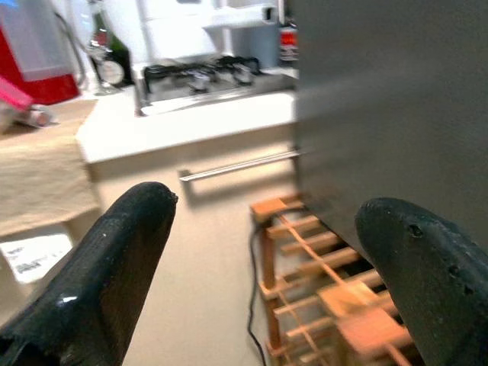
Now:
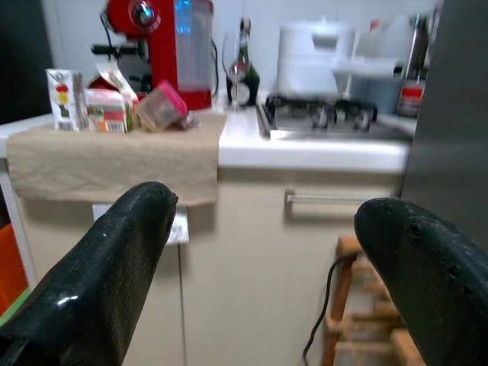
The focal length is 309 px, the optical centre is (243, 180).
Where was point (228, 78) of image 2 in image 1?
[90, 56]
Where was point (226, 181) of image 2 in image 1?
[105, 177]
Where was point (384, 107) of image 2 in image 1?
[267, 55]
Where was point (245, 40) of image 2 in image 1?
[97, 4]
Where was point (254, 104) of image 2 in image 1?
[130, 82]
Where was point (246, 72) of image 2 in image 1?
[109, 45]
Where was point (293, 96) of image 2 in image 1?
[170, 64]
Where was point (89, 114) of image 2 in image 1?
out of view
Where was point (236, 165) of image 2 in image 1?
[111, 157]
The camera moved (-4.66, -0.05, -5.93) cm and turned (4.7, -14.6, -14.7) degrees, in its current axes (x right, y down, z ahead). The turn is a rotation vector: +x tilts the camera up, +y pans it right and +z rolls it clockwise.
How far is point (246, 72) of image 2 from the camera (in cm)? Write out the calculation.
In image 1: (109, 45)
Lens distortion: small
Without the rotation = (109, 45) rotated by (-4.7, 14.6, 14.7) degrees = (228, 64)
Disparity in x = 228 − 246 = -18 px
Pixels from centre = 228 − 243 = -15 px
Depth = (focal length × move right − pixels from centre × move ahead) / disparity = (309 × (-4.66) − (-15) × (-5.93)) / (-18) = (-1439.94 − 88.95) / (-18) = -1528.89 / (-18) = 84.9 cm
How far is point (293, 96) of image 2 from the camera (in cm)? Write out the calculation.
In image 1: (170, 64)
Lens distortion: small
Without the rotation = (170, 64) rotated by (-4.7, 14.6, 14.7) degrees = (277, 89)
Disparity in x = 277 − 293 = -16 px
Pixels from centre = 277 − 243 = 34 px
Depth = (focal length × move right − pixels from centre × move ahead) / disparity = (309 × (-4.66) − 34 × (-5.93)) / (-16) = (-1439.94 − (-201.62)) / (-16) = -1238.32 / (-16) = 77.4 cm
